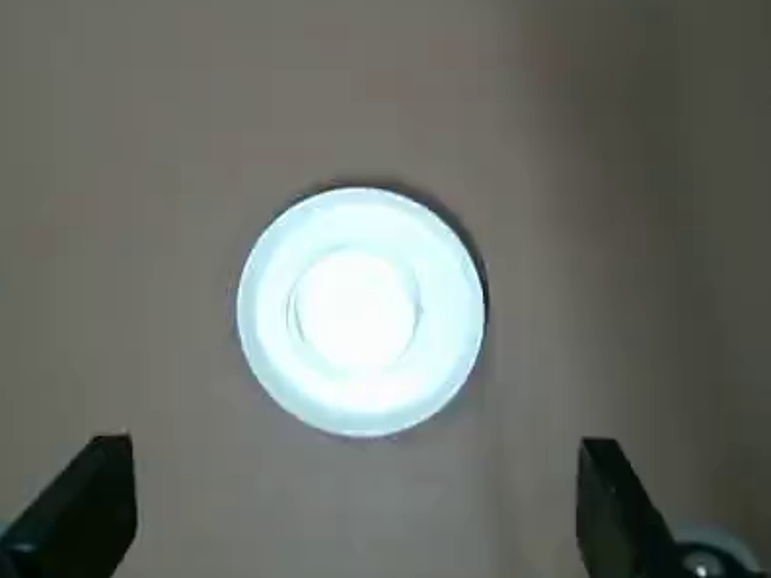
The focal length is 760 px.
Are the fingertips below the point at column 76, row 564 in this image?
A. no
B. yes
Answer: A
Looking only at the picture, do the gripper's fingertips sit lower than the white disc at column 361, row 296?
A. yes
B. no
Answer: A
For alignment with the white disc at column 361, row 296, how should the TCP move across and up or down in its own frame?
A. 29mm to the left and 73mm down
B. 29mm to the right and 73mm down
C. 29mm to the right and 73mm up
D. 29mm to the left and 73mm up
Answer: A
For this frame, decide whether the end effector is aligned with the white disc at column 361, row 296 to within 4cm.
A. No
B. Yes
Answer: A
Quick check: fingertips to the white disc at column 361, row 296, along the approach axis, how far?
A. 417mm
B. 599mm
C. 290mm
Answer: A
